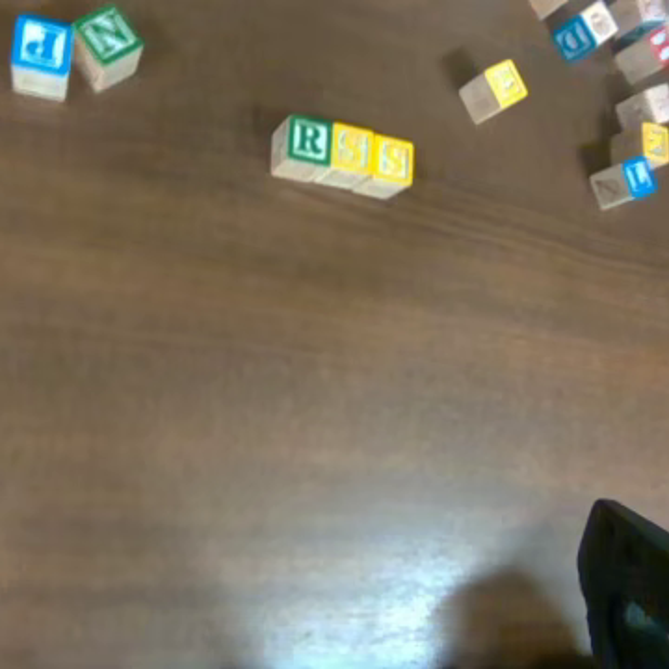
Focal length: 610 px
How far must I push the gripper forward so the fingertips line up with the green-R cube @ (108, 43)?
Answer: approx. 12.2 inches
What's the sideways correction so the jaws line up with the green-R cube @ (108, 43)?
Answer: left by 3.5 inches
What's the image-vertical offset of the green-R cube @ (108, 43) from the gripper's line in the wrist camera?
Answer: up by 2.8 inches
